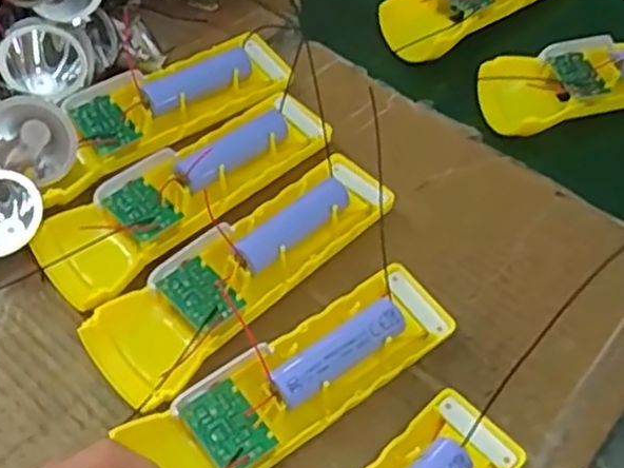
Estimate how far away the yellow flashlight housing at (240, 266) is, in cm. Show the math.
Edge pixels: (104, 378), (359, 166)
Actual span ≈ 15.2 cm
Span in the image = √((359 − 104)² + (378 − 166)²) = 332 px
Focal length ≈ 740 px
Depth = focal length × actual span / span in the image = 740 × 15.2 / 332 = 33.9 cm
